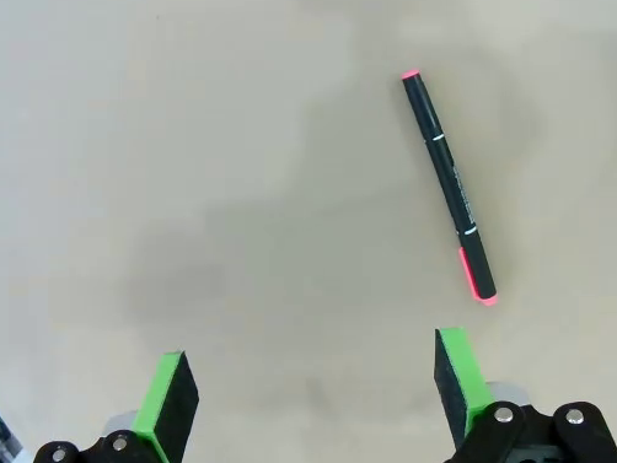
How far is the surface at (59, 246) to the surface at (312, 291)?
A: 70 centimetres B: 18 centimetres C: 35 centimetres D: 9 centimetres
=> B
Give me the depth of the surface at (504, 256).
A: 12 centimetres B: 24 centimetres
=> B
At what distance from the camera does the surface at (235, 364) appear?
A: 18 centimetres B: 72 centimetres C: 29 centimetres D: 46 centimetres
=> C
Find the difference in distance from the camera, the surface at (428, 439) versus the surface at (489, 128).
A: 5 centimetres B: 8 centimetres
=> B
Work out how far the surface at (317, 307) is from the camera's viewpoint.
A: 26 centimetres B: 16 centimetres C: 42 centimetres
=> A
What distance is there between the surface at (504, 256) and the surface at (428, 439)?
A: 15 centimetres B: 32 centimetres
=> A
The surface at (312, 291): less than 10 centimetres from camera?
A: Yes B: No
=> B
